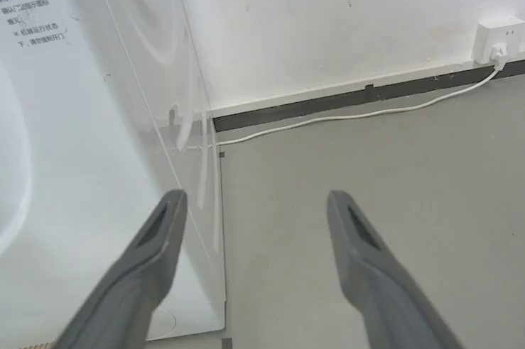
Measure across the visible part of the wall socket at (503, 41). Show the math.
Physical size ~ 10.3 cm
Endpoints: (476, 35), (519, 45)
Apparent size = sqrt((519 - 476)**2 + (45 - 35)**2) = 44 px
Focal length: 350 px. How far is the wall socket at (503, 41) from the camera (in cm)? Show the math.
Distance = focal length * physical size / apparent size = 350 * 10.3 / 44 = 81.9 cm
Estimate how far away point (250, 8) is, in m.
0.711
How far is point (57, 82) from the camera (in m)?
0.231
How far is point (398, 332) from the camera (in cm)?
6.8
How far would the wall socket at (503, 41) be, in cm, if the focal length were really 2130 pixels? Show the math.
Distance = focal length * physical size / apparent size = 2130 * 10.3 / 44 = 498.6 cm
